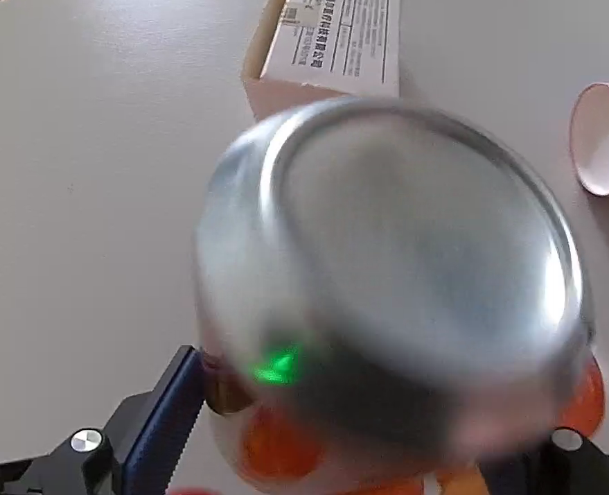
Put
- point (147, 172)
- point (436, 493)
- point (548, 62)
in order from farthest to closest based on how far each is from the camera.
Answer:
point (548, 62) > point (147, 172) > point (436, 493)

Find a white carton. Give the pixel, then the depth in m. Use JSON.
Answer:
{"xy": [332, 35], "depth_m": 0.186}

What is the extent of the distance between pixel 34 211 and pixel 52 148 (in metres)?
0.04

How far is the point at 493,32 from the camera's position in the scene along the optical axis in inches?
10.55

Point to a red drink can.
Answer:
(395, 263)

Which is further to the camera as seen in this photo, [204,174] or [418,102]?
[418,102]

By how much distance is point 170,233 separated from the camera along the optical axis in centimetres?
18.5

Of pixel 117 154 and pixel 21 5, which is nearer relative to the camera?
pixel 117 154

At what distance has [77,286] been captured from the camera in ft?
0.56

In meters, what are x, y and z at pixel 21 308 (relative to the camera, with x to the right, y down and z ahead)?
(-0.131, 0.027, 0.165)

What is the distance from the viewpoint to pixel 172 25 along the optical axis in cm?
23.6

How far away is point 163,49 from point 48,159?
9.4cm

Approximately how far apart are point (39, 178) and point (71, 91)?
0.06 metres

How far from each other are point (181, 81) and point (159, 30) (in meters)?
0.05

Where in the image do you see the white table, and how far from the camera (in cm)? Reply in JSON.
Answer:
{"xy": [14, 235], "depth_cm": 17.6}

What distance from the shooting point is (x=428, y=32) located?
25.6 centimetres

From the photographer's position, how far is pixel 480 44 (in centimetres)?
25.9

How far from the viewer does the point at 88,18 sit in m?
0.23

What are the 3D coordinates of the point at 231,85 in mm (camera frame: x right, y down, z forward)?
(-40, -88, 220)

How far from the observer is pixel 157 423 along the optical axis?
0.08m
